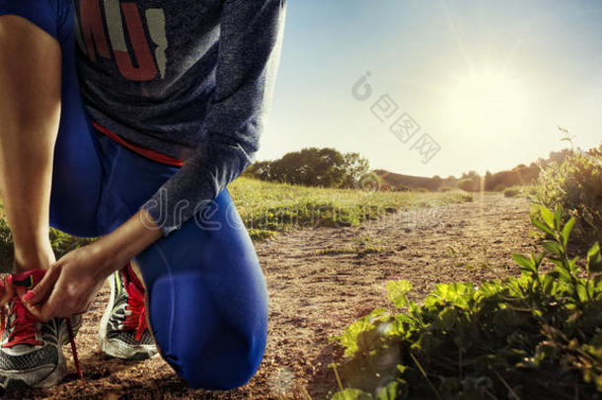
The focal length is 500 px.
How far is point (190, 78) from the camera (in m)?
0.765
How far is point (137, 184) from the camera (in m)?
0.741
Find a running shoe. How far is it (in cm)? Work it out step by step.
Pixel: (126, 319)
Opposite edges: (123, 268), (128, 359)
Apparent size = √((128 − 123)² + (359 − 268)²) = 91 px
Physical size ≈ 15.2 cm
Distance from the camera = focal length × physical size ÷ apparent size = 500 × 15.2 ÷ 91 = 83.5 cm
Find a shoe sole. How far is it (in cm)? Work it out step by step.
Pixel: (115, 346)
Opposite edges: (109, 279), (134, 360)
Apparent size = √((134 − 109)² + (360 − 279)²) = 85 px
Physical size ≈ 13.8 cm
Distance from the camera = focal length × physical size ÷ apparent size = 500 × 13.8 ÷ 85 = 81.2 cm
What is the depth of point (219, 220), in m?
0.735
